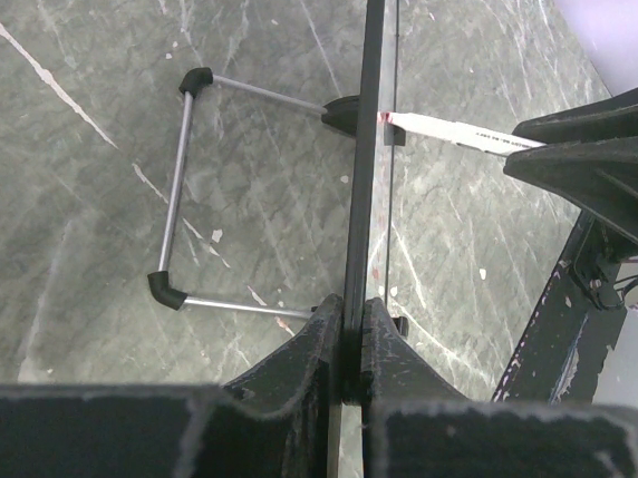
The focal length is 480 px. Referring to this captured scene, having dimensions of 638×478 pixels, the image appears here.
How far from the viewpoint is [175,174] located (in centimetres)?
30.7

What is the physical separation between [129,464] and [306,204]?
0.316m

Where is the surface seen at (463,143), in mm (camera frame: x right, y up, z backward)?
(63, 42, -204)

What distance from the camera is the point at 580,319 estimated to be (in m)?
0.481

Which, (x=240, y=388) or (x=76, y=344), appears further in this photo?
(x=76, y=344)

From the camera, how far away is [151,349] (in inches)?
10.92

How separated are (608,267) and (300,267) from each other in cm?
39.2

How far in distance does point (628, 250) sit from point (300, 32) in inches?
16.67

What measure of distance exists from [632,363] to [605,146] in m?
0.464

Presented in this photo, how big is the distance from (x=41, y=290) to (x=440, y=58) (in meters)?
0.390

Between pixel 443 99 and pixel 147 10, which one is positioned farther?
pixel 443 99

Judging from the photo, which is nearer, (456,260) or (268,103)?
(268,103)

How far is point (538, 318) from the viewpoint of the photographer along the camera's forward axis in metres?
0.449

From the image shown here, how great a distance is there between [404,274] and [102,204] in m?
0.216

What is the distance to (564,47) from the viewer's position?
0.608 meters

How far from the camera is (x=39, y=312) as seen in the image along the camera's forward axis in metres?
0.257

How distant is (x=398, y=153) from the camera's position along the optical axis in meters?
0.407

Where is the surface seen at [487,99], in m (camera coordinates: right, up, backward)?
(0.178, 0.147, -0.491)

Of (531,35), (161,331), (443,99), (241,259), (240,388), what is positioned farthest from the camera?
(531,35)

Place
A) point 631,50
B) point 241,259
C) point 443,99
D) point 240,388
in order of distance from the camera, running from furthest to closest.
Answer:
point 631,50
point 443,99
point 241,259
point 240,388

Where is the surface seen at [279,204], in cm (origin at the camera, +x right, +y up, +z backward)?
(-2.6, 2.4, -33.8)

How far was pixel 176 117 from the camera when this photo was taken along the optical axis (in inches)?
12.48

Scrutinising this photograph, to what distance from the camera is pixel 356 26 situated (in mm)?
418
